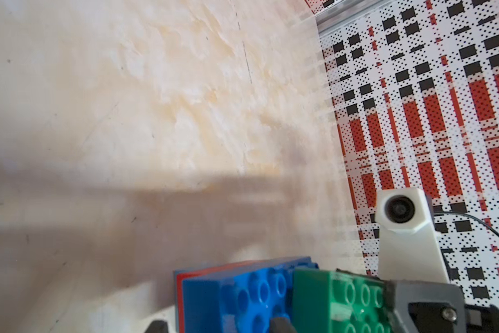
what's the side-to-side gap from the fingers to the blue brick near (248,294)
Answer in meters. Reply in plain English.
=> Something like 0.012 meters right.
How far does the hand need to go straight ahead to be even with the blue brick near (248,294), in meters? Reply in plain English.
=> It's 0.015 meters.
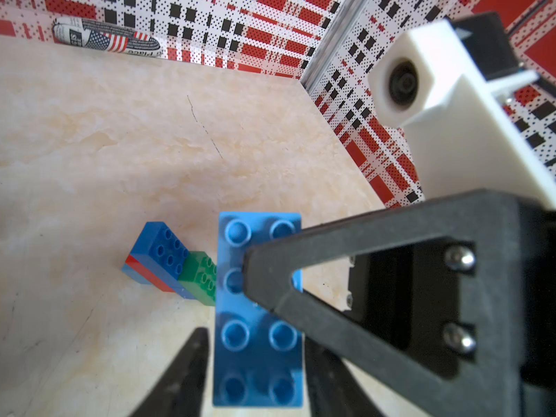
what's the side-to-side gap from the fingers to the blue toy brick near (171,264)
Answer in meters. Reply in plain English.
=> Something like 0.078 meters left.
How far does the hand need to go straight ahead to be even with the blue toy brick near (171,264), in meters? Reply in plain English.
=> It's 0.110 meters.
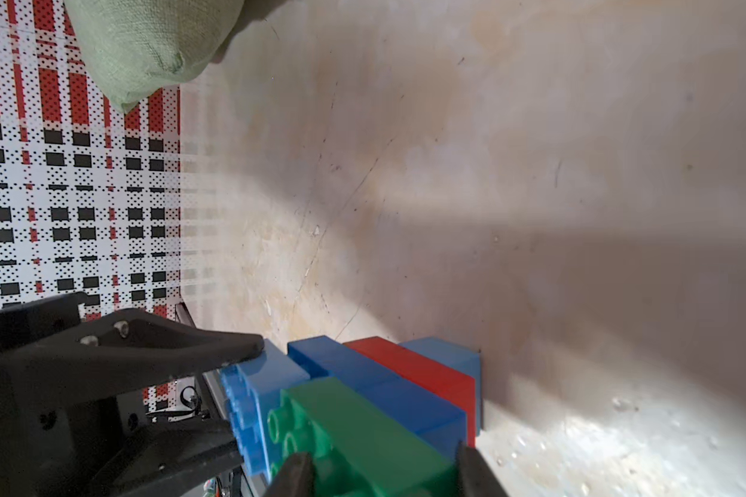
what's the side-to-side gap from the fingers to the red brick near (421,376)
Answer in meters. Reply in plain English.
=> Something like 0.014 meters right.
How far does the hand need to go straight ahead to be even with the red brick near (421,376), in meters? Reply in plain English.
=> It's 0.045 meters.
